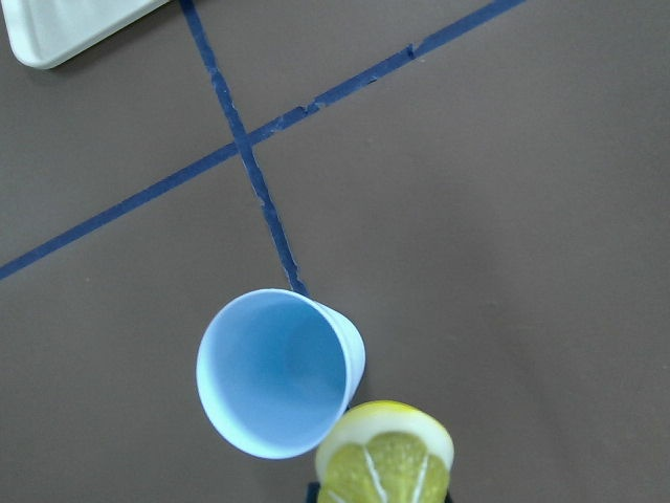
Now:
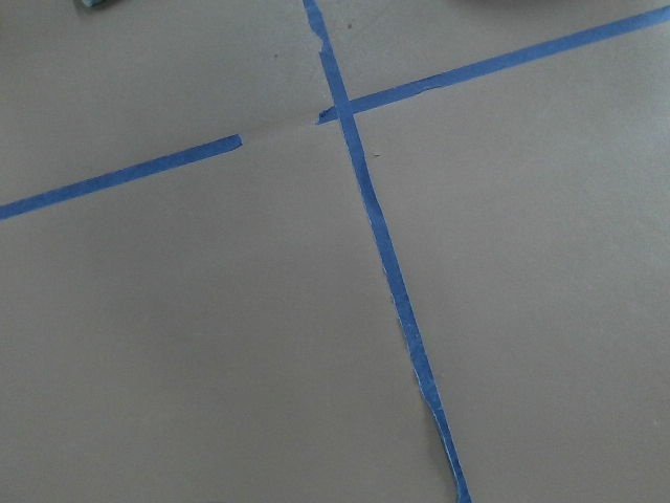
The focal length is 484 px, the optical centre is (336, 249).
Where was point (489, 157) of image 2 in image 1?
out of view
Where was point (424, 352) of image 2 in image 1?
out of view
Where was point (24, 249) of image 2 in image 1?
[482, 64]
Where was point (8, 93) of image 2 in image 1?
out of view
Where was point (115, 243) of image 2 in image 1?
[591, 34]
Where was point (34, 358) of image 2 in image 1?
[524, 171]
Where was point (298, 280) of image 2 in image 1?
out of view
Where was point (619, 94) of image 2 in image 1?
out of view
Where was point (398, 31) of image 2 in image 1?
out of view
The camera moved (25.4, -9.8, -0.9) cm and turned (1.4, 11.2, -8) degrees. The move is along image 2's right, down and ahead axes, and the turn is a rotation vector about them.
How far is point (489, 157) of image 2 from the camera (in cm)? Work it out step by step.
In image 1: out of view, so can't triangulate
Depth ≈ 31.6 cm
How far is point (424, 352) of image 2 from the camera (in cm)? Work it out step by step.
In image 1: out of view, so can't triangulate
Depth ≈ 29.9 cm
